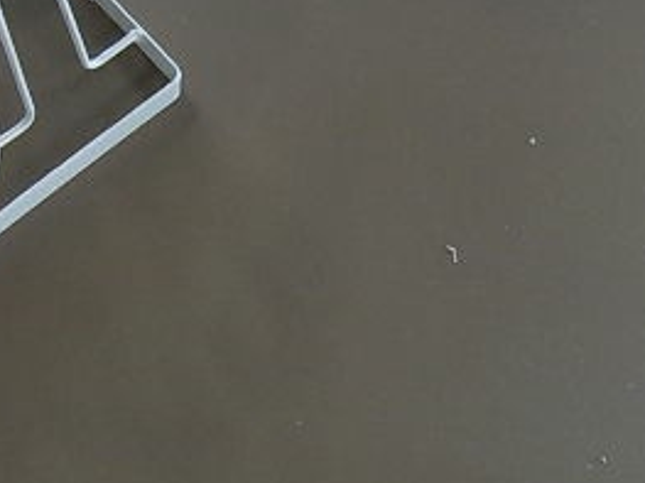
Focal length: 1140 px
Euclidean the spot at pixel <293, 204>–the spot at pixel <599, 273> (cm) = 13.0
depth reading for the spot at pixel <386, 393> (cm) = 44.1
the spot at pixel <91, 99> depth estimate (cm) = 46.4
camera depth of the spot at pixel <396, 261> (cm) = 46.0
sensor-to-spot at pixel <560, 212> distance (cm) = 47.8
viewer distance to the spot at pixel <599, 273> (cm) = 47.1
